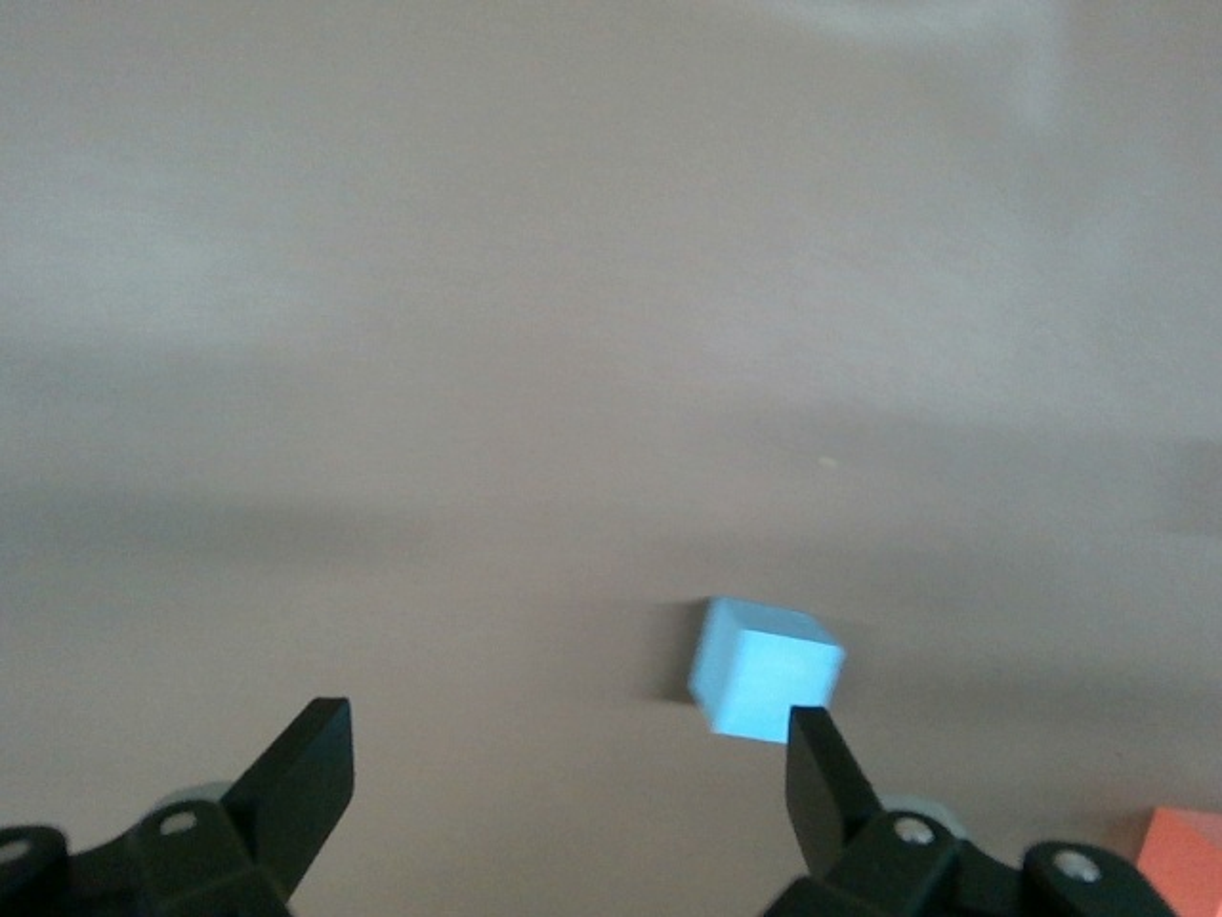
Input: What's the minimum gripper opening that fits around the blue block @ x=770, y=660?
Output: 8.4cm
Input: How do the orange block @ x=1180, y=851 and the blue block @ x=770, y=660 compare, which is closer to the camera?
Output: the blue block
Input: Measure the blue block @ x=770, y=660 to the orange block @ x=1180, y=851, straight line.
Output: 33.1cm
